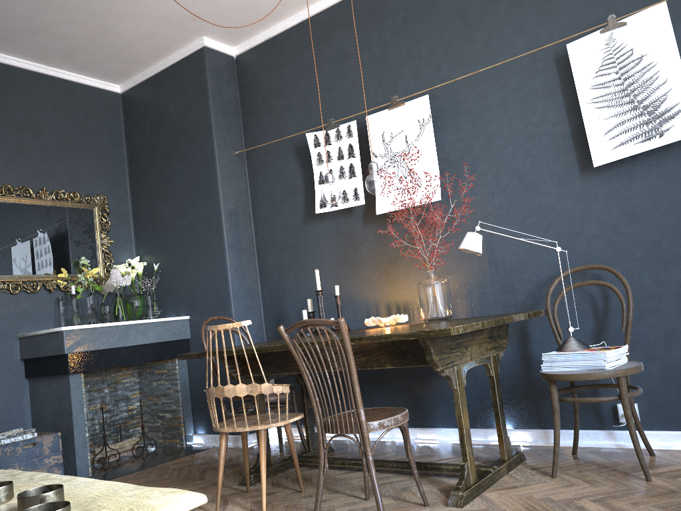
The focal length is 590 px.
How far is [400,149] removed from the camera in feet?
11.9

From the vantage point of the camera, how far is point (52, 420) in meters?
3.90

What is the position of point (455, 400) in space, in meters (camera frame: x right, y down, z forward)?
(0.49, 0.58, 2.52)

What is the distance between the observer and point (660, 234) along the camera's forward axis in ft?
9.38

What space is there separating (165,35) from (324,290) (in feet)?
7.17

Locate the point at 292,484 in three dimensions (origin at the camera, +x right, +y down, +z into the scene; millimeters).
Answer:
(-242, 1119, 3004)

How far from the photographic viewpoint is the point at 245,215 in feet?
14.7

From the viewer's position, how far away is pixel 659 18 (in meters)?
2.78

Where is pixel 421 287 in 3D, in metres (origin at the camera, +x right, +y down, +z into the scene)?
(0.45, 0.12, 3.28)

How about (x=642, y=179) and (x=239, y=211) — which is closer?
(x=642, y=179)

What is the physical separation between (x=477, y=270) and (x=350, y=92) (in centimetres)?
150

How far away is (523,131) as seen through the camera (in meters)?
3.26

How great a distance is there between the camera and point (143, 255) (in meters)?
4.87

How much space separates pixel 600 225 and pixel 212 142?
8.96 feet

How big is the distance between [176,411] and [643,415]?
124 inches

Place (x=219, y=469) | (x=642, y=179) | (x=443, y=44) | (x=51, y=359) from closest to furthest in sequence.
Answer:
1. (x=219, y=469)
2. (x=642, y=179)
3. (x=443, y=44)
4. (x=51, y=359)

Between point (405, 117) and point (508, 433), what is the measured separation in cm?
194

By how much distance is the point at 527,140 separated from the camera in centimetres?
325

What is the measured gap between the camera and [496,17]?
3.36 m

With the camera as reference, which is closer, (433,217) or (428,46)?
(433,217)

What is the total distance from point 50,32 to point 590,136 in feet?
11.7

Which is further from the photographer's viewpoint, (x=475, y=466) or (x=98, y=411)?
(x=98, y=411)

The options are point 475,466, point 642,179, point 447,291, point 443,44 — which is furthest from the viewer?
point 443,44
